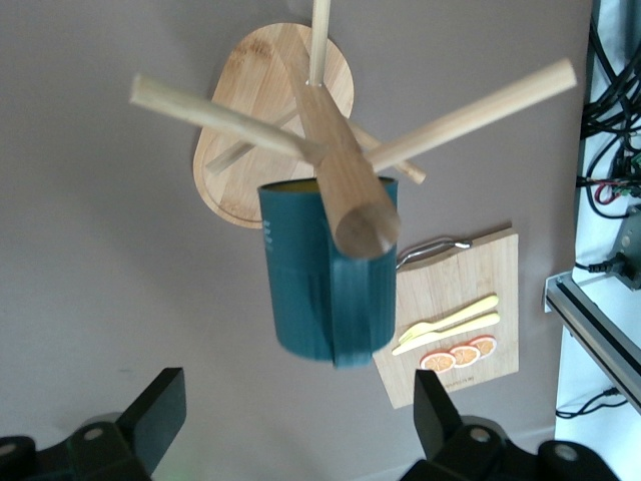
To drag a selection box from the center of the cup near (321, 271) to the center of the thick peg near (354, 195) in top-origin pixel coordinates, would the y displacement be positive or negative?
negative
Reading the photo row by row from the top, which of the thick peg near (354, 195) or the cup near (321, 271) would you reach first?
the thick peg
